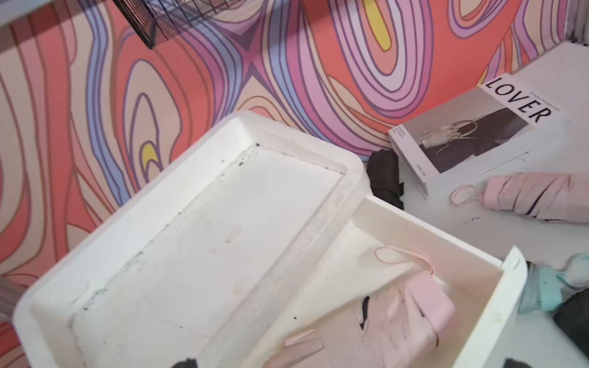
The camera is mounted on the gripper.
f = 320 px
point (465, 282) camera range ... 23 centimeters
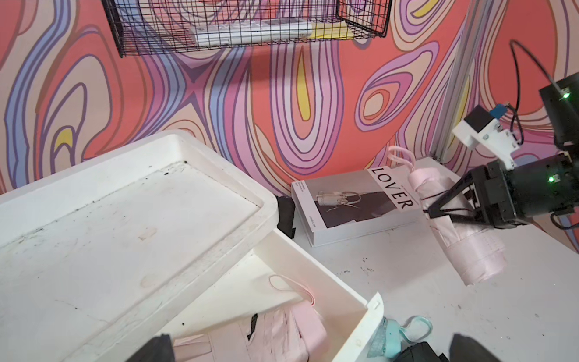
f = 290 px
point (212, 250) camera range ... 27 centimeters
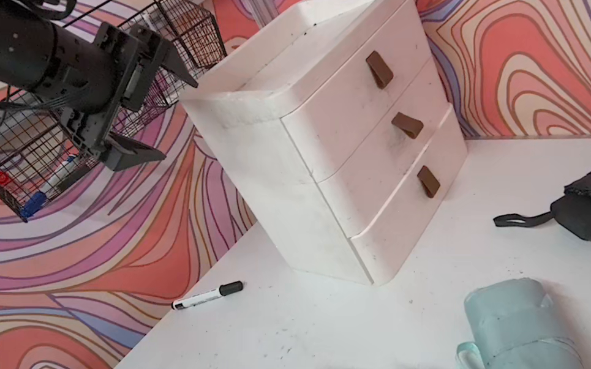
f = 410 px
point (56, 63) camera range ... 35 centimeters
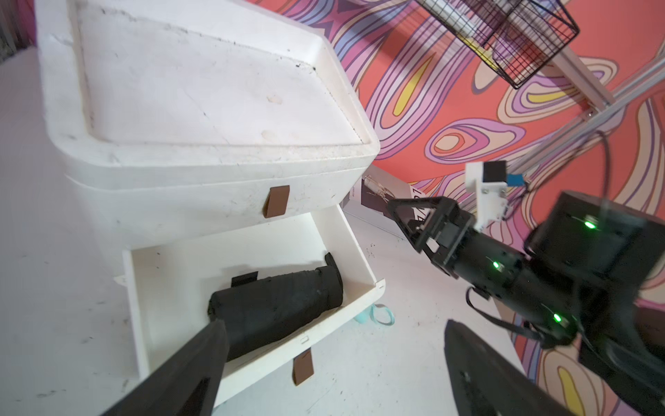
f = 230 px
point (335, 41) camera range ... 48 centimeters
